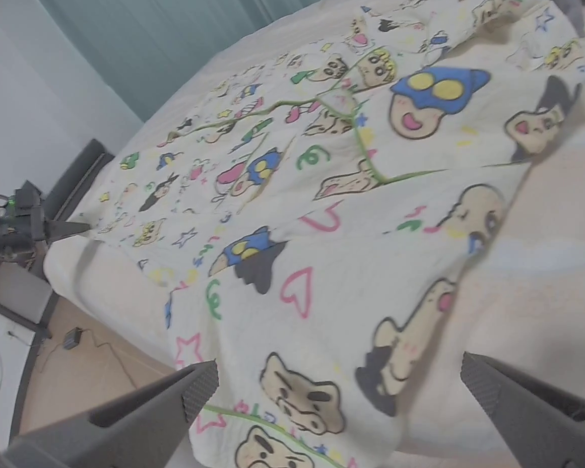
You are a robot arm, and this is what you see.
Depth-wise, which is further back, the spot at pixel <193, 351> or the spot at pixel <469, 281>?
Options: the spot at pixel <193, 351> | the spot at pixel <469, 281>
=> the spot at pixel <193, 351>
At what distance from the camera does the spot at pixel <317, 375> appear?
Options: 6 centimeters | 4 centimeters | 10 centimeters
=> 10 centimeters
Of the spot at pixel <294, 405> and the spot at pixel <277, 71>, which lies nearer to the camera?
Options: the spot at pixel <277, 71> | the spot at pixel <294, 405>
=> the spot at pixel <294, 405>
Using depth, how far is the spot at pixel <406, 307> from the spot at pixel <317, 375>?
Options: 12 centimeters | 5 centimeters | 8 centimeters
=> 5 centimeters
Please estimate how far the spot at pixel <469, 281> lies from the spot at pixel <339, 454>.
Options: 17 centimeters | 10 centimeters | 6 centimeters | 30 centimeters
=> 10 centimeters
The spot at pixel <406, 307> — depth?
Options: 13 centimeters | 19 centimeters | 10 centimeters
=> 10 centimeters
